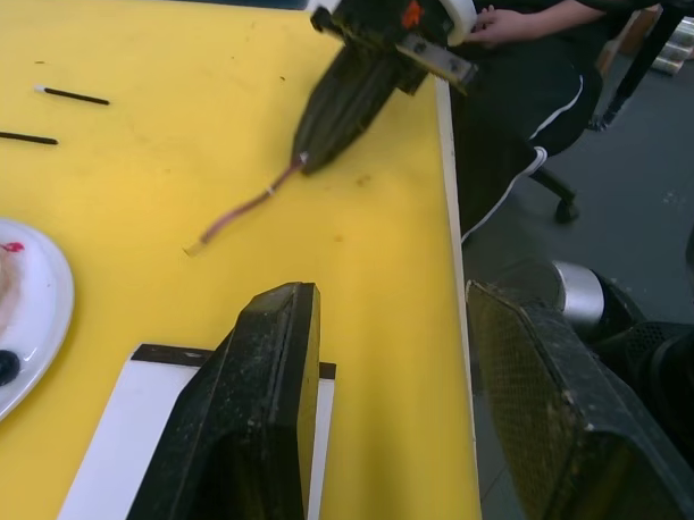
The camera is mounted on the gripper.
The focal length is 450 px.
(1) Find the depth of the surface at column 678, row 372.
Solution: Depth: 25.7 centimeters.
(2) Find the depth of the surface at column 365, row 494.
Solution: Depth: 16.4 centimeters.
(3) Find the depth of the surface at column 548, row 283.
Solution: Depth: 38.4 centimeters.
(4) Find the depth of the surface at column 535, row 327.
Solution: Depth: 7.2 centimeters.
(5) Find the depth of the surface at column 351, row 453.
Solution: Depth: 17.2 centimeters.
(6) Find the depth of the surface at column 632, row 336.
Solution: Depth: 30.5 centimeters.
